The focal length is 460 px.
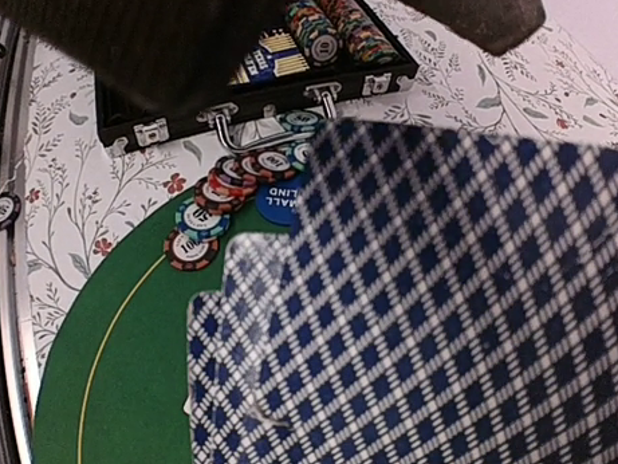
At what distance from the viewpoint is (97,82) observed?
0.372 meters

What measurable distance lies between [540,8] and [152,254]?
11.60 inches

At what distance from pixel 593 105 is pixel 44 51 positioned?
2.137 ft

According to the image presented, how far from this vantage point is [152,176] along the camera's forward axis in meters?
0.357

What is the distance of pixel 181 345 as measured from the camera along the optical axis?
284 mm

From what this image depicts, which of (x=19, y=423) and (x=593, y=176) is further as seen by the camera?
(x=19, y=423)

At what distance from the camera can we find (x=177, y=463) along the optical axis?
0.800ft

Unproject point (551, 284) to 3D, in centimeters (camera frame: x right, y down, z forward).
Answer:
(2.2, 0.5, 3.7)

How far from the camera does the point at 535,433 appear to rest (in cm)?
3.7

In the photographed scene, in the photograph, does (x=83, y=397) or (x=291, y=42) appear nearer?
(x=83, y=397)

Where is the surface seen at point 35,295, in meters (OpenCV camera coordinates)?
(-0.203, 0.046, 0.294)

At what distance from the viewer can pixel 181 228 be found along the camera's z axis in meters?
0.319

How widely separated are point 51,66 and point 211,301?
1.630 feet

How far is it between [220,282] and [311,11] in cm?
28.8

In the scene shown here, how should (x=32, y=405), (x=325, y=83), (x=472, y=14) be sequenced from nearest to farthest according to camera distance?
(x=472, y=14) → (x=32, y=405) → (x=325, y=83)

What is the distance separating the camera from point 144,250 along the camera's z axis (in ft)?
1.047

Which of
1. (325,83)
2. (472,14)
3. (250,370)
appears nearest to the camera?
(250,370)

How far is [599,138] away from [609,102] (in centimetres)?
8.7

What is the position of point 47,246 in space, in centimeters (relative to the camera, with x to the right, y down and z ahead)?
(-20.4, 1.0, 31.7)

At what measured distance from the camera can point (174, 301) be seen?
0.984 feet

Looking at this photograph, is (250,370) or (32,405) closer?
(250,370)

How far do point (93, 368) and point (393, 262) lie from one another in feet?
0.930

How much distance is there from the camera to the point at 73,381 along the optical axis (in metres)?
0.264
